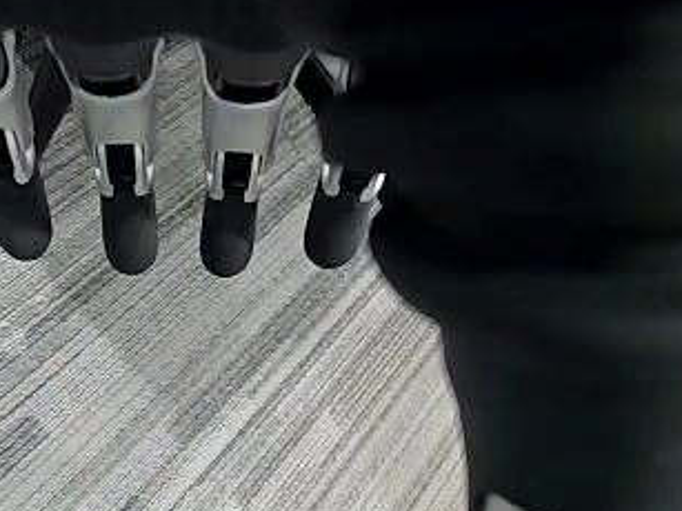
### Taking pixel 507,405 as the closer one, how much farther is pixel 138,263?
Looks like 4.5 inches.

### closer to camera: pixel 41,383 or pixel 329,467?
That would be pixel 41,383.

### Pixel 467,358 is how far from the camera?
Looks like 2.6 inches.

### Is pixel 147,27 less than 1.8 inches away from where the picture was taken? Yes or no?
No.

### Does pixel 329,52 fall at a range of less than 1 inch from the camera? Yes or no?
No.

